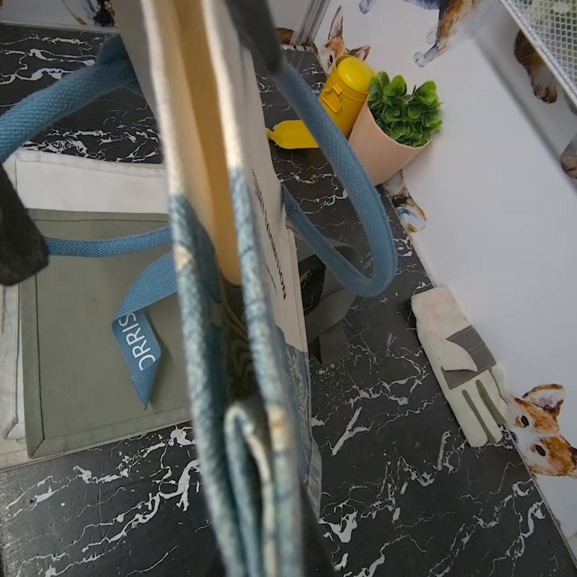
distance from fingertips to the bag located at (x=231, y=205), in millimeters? I estimate 74 millimeters.
